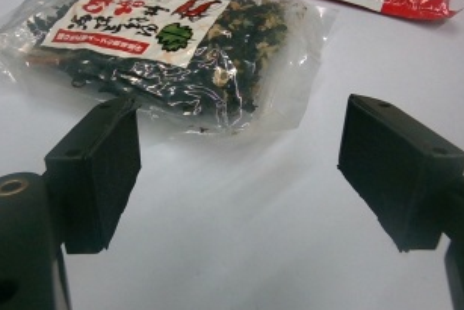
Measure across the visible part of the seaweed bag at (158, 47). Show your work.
Real size ≈ 25.5 cm
Edge pixels: (11, 16), (312, 80)
Size in the image = √((312 - 11)² + (80 - 16)²) = 308 px
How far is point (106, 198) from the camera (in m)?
0.082
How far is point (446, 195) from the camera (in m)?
0.076
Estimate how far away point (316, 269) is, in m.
0.164
